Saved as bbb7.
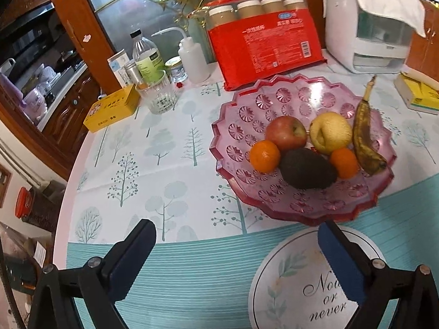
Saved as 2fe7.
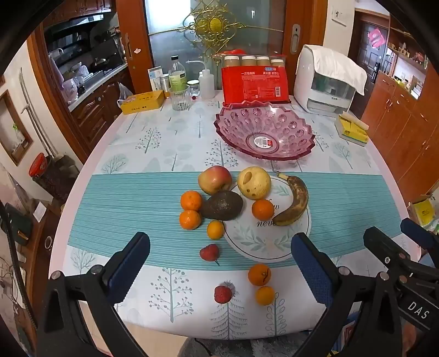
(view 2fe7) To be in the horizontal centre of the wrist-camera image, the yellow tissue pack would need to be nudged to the left.
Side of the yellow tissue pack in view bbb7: left.
